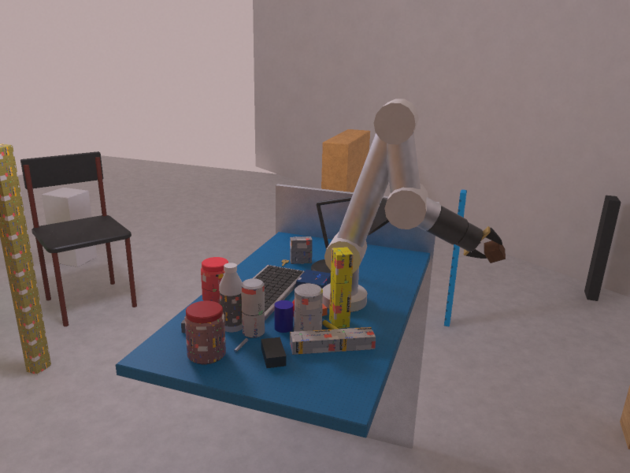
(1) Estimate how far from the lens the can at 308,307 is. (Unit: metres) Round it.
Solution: 1.2 m
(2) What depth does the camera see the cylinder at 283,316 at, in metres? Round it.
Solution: 1.3 m
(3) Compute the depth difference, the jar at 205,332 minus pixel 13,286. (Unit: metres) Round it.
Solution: -1.2 m
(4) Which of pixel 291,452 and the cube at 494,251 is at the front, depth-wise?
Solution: The cube at 494,251
